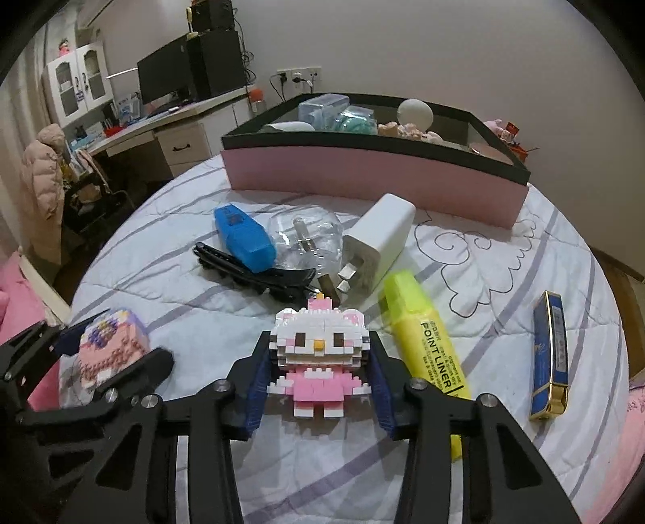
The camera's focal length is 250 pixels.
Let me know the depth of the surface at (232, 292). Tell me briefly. 14.6 centimetres.
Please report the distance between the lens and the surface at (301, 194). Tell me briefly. Somewhere near 21.3 centimetres.
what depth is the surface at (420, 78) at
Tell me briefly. I'd say 83.0 centimetres.
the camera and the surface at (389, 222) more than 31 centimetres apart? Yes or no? no
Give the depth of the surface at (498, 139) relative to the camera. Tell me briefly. 18.6 centimetres or so.
